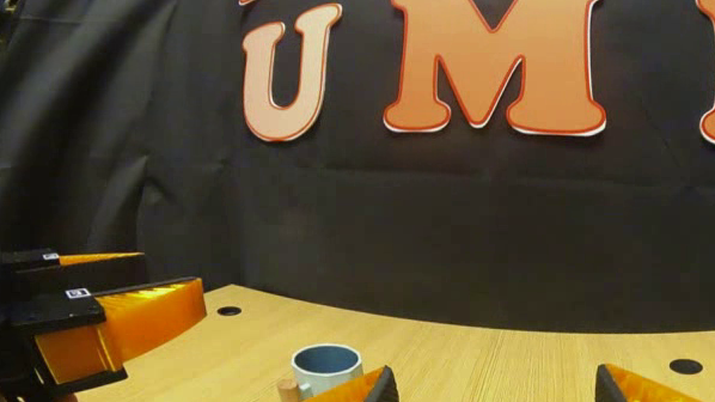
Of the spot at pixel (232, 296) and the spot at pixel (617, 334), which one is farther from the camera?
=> The spot at pixel (232, 296), by depth.
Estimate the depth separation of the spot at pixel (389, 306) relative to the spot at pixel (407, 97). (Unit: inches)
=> Roughly 4.9 inches.
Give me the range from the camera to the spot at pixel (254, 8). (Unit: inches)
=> That's 34.5 inches.
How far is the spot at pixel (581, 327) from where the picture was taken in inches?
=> Roughly 22.3 inches from the viewpoint.
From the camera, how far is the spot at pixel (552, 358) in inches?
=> Close to 18.9 inches.
